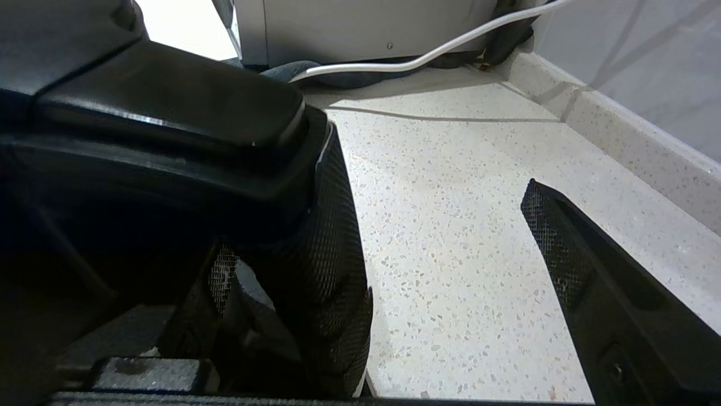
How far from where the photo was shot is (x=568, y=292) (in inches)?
3.79

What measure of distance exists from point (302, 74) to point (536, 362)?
0.33 metres

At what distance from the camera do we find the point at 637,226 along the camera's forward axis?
1.055ft

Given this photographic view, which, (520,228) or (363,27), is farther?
(363,27)

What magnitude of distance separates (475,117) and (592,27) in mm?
159

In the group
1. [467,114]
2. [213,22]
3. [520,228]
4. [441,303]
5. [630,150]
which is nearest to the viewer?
[441,303]

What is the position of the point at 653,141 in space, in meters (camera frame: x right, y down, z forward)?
(0.287, -0.061, 0.356)

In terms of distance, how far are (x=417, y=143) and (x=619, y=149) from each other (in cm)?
21.8

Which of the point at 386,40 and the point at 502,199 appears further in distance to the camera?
the point at 386,40

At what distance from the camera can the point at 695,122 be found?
33.2cm

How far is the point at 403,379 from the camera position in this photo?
0.21m

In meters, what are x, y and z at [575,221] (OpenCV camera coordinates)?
(0.058, 0.005, 0.099)

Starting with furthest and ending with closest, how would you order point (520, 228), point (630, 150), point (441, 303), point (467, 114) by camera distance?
point (467, 114)
point (630, 150)
point (520, 228)
point (441, 303)

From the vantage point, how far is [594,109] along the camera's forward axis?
40.9 centimetres

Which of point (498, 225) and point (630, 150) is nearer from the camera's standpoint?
point (498, 225)

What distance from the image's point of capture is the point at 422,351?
0.23 m

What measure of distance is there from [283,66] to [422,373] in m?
0.31

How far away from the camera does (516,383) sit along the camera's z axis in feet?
0.71

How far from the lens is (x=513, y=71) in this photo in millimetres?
512

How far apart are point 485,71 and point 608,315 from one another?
52.5cm

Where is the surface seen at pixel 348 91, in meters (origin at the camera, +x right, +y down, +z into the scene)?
(-0.017, -0.138, 0.445)

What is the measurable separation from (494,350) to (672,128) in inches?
11.76

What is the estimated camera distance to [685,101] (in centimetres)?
33.7
